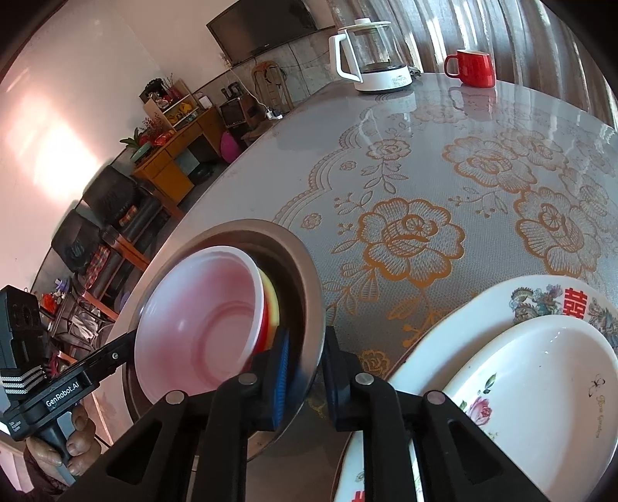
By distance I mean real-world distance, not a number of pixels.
How far apart, point to point, are the point at (327, 345) and the point at (496, 317)? -> 8.3 cm
How far apart, point to point, are the point at (429, 209) and the point at (357, 158)? -> 12.2 cm
How far apart, point to point, are the point at (313, 392) and the point at (293, 444)? -> 3.8 cm
